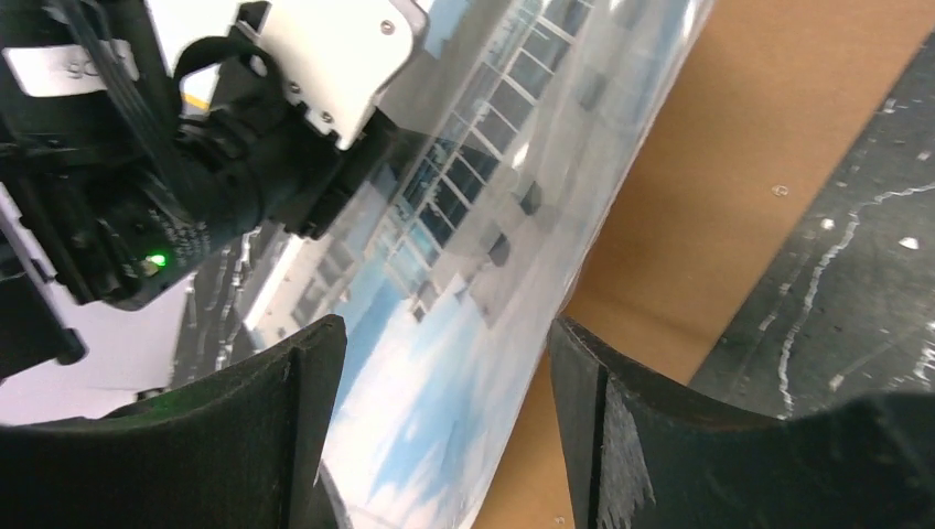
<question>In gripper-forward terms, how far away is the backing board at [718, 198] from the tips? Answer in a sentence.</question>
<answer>Counting only the direction the gripper points, the backing board at [718, 198] is ahead of the jaw tips by 82 millimetres.</answer>
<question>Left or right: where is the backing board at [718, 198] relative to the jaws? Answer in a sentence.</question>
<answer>Relative to my fingers, the backing board at [718, 198] is on my right.</answer>
